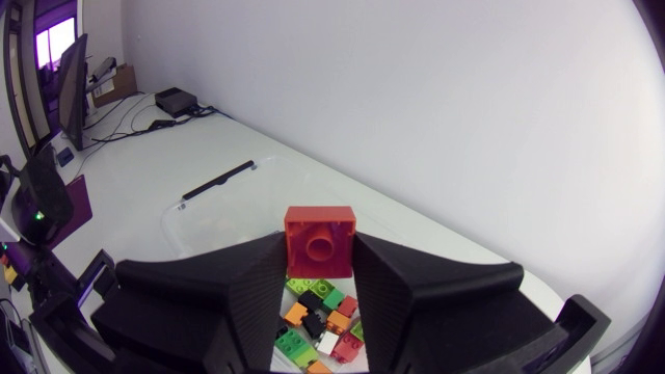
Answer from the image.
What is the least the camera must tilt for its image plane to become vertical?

41 deg

